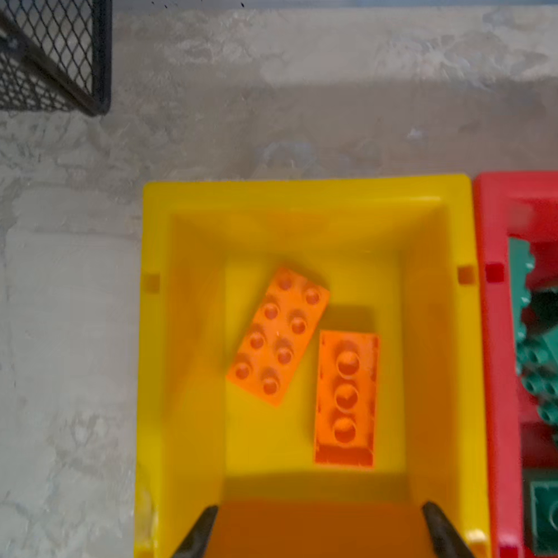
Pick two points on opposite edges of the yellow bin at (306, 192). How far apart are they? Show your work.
Actual span ≈ 11.9 cm
Opposite edges: (139, 393), (483, 384)
Apparent span = √((483 - 139)² + (393 - 384)²) = 344 px
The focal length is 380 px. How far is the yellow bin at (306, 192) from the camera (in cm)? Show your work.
Depth = focal length × actual span / apparent span = 380 × 11.9 / 344 = 13.1 cm
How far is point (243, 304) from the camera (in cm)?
20.9
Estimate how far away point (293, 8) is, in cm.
22.4
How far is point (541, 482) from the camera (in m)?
0.177
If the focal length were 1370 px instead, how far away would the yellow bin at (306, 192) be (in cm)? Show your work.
Depth = focal length × actual span / apparent span = 1370 × 11.9 / 344 = 47.4 cm
